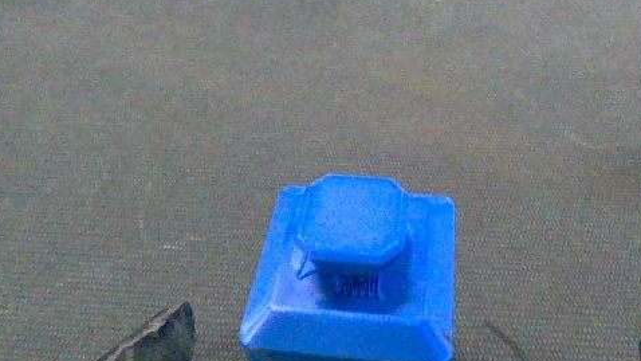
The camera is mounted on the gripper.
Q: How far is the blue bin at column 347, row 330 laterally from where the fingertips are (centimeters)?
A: left: 1.3 cm
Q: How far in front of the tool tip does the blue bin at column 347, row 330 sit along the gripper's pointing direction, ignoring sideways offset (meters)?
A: approximately 0.010 m
